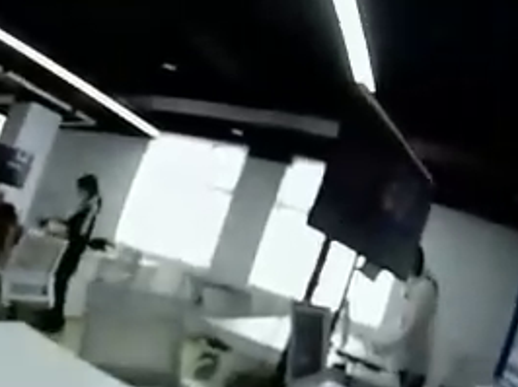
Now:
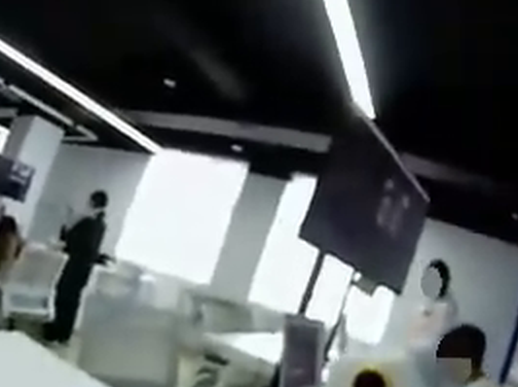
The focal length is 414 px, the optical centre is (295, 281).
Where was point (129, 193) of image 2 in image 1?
[128, 178]
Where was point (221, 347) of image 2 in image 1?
[222, 332]
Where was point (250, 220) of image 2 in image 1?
[250, 204]
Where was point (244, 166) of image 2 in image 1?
[243, 149]
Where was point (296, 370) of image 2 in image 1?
[303, 357]
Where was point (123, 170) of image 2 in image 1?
[122, 154]
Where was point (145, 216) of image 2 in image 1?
[144, 201]
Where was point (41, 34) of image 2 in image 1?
[39, 19]
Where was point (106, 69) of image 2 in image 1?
[104, 53]
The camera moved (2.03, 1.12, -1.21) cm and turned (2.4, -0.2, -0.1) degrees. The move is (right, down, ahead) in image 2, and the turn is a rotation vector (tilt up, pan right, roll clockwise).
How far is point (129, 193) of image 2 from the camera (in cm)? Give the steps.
Match in image 1: (128, 178)
Lens distortion: too large to triangulate
Estimated depth ≈ 536.3 cm
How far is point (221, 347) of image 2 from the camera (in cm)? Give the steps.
Match in image 1: (222, 332)
Lens distortion: small
Without the rotation = (222, 332) rotated by (-2.4, 0.2, 0.1) degrees = (223, 350)
Parallax in y = 350 − 347 = 3 px, too small to triangulate
Estimated depth ≈ 236.6 cm
